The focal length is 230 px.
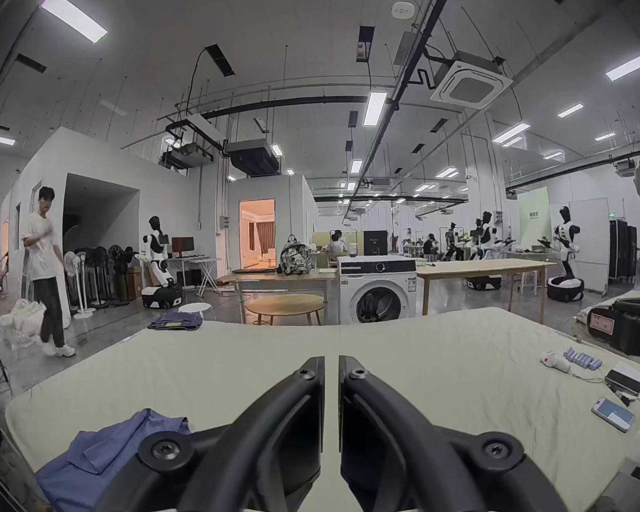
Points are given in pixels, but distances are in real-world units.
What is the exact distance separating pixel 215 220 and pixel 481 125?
8795mm

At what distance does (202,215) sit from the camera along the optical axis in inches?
235.72

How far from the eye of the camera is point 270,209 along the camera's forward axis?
6.911 meters

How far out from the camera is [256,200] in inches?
264.35

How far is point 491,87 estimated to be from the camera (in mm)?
2059

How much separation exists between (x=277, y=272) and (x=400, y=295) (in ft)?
3.466

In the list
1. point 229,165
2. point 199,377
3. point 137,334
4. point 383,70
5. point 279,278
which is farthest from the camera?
point 229,165

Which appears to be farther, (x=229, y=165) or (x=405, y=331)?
(x=229, y=165)

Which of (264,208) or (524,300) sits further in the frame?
(264,208)

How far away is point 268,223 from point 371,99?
15.520 feet

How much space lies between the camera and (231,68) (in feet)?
13.040

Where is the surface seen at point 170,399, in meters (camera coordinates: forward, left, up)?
(0.467, 0.424, -0.402)

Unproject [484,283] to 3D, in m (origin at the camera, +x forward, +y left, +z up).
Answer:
(3.628, -3.182, -0.525)

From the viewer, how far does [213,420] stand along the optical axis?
1.397 feet

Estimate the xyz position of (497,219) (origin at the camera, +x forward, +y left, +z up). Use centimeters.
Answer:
(531.0, -521.7, 110.8)

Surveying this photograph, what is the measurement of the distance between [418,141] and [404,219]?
3.470 metres

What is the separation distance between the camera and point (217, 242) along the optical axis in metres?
6.105

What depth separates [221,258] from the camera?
19.277ft

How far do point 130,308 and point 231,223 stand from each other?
13.423 feet

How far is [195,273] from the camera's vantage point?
17.275ft

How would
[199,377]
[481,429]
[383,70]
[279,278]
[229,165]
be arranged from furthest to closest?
[229,165] → [383,70] → [279,278] → [199,377] → [481,429]

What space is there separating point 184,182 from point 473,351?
7148 mm

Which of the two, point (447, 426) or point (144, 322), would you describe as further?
point (144, 322)
